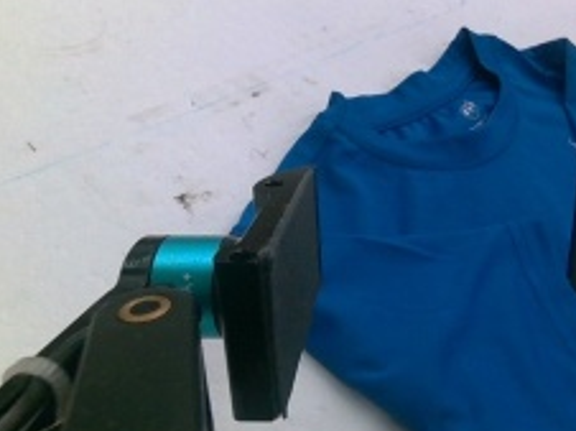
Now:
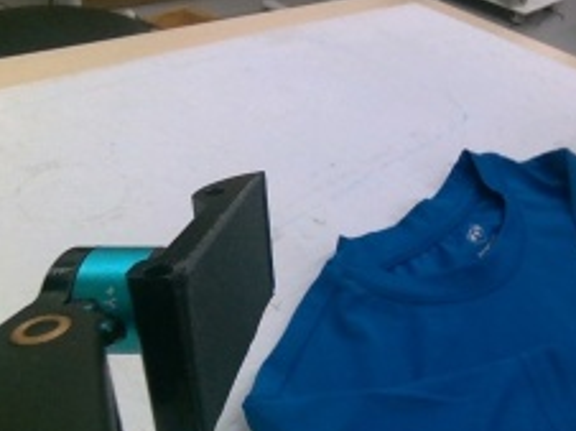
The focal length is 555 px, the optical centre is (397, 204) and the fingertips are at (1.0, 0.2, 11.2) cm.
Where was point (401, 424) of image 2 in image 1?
[388, 271]
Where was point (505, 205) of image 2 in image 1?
[500, 87]
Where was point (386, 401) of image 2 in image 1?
[374, 248]
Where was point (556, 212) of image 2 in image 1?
[549, 102]
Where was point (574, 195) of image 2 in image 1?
[569, 86]
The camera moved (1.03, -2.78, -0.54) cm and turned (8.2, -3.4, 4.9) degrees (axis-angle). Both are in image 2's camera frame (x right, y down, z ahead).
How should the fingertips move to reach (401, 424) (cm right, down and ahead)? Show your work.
In image 1: (388, 271)
Lens distortion: small
With the camera's turn undone = (388, 271) rotated by (-8.2, 3.4, -4.9) degrees = (431, 353)
Disparity in y = 353 - 424 = -71 px
Pixels from centre = 353 - 204 = 149 px
Depth = (focal length * move down - pixels from centre * move ahead) / disparity = (555 * (-2.78) - 149 * (-0.54)) / (-71) = (-1542.9 - (-80.46)) / (-71) = -1462.44 / (-71) = 20.6 cm
Right of the camera = (x - centre x) * depth / focal length = (401 - 397) * 20.6 / 555 = 0.1 cm
Down from the camera = (y - centre y) * depth / focal length = (424 - 204) * 20.6 / 555 = 8.2 cm
Offset = (right, down, depth) - fingertips = (0.1, 8.2, 20.6) - (1.0, 0.2, 11.2) = (-0.9, 8.0, 9.4) cm
Would the fingertips close on that exact spot? no
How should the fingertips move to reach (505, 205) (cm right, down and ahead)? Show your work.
In image 1: (500, 87)
Lens distortion: small
With the camera's turn undone = (500, 87) rotated by (-8.2, 3.4, -4.9) degrees = (525, 157)
Disparity in y = 157 - 205 = -48 px
Pixels from centre = 157 - 204 = -47 px
Depth = (focal length * move down - pixels from centre * move ahead) / disparity = (555 * (-2.78) - (-47) * (-0.54)) / (-48) = (-1542.9 - 25.38) / (-48) = -1568.28 / (-48) = 32.7 cm
Right of the camera = (x - centre x) * depth / focal length = (505 - 397) * 32.7 / 555 = 6.4 cm
Down from the camera = (y - centre y) * depth / focal length = (205 - 204) * 32.7 / 555 = 0.1 cm
Offset = (right, down, depth) - fingertips = (6.4, 0.1, 32.7) - (1.0, 0.2, 11.2) = (5.4, -0.1, 21.5) cm
Would the fingertips close on that exact spot? no
